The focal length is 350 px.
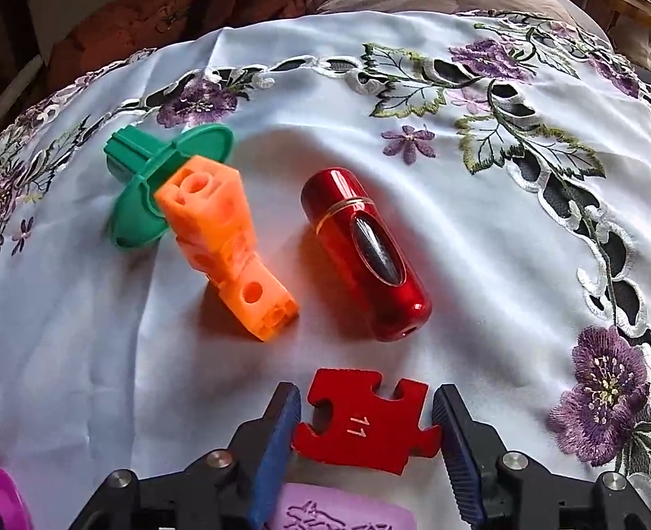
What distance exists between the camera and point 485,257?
0.445 feet

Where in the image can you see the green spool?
(165, 178)

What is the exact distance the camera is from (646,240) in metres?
0.130

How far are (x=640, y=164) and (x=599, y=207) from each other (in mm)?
73

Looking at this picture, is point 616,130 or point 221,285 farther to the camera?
point 616,130

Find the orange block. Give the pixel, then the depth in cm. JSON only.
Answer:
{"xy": [227, 241], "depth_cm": 10.7}

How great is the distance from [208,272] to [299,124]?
9.3 cm

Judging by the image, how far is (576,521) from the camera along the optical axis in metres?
0.049

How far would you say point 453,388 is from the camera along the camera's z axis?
0.105 meters

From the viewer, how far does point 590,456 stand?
0.090 m

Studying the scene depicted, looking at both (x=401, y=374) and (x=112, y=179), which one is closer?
(x=401, y=374)

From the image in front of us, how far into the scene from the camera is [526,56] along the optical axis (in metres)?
0.209

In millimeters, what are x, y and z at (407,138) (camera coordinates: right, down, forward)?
(41, -66, 169)

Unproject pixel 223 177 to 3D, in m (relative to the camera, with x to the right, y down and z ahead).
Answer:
(-0.030, -0.026, 0.097)

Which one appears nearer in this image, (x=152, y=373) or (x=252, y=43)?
(x=152, y=373)

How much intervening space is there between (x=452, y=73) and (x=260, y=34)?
161 millimetres

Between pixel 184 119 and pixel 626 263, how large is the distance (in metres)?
0.265

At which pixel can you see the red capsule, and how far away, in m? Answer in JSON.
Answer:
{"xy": [368, 252], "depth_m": 0.120}

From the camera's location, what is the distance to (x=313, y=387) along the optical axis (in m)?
0.110

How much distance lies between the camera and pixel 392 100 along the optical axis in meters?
0.187
